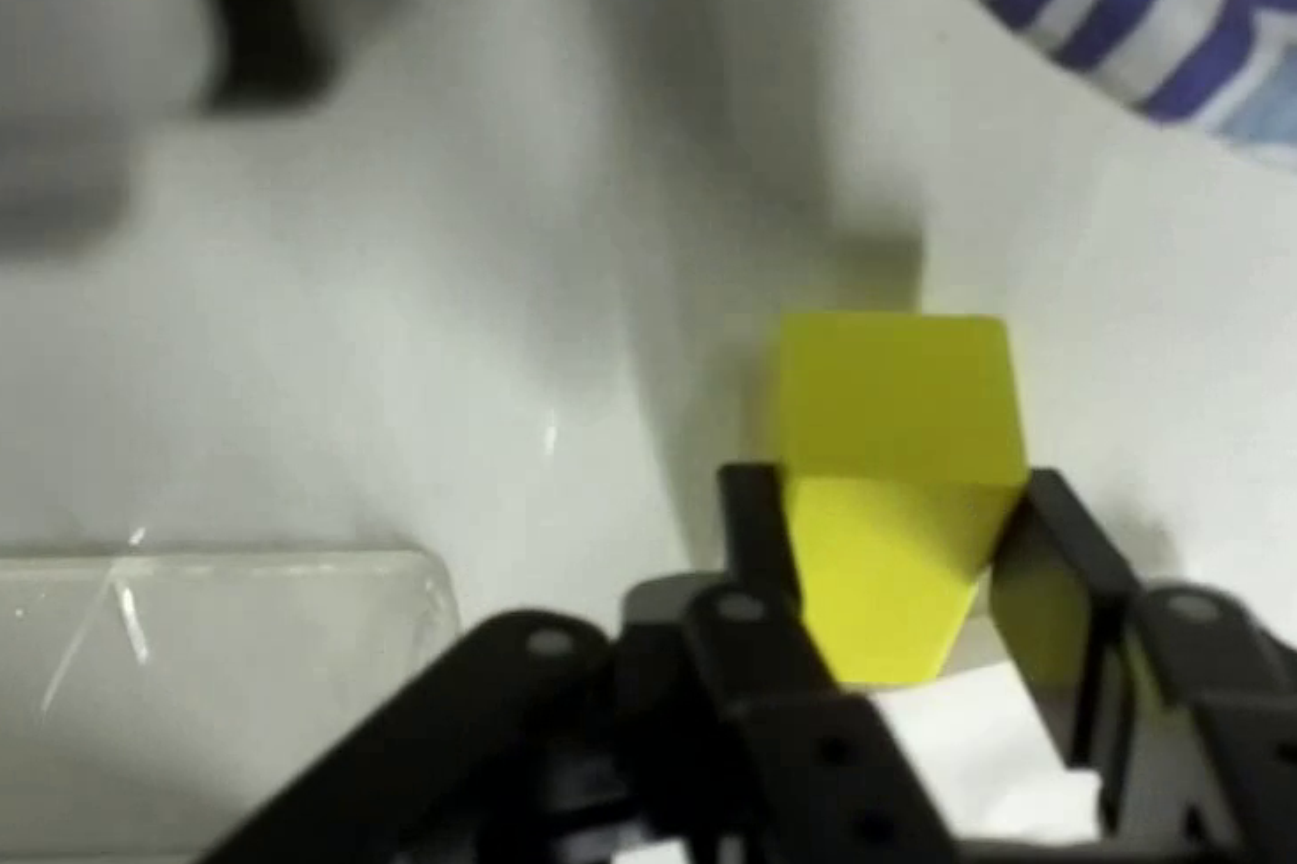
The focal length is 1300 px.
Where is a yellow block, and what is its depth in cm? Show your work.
Location: (894, 401)
Edge pixels: (784, 501), (1019, 493)
Size in the image = sqrt((1019 - 784)^2 + (501 - 493)^2) = 235 px
Actual size ≈ 2.8 cm
Distance from the camera = focal length * actual size / size in the image = 1300 * 2.8 / 235 = 15.5 cm
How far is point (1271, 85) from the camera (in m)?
0.124
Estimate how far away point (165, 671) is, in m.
0.221
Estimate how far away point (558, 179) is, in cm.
17.2
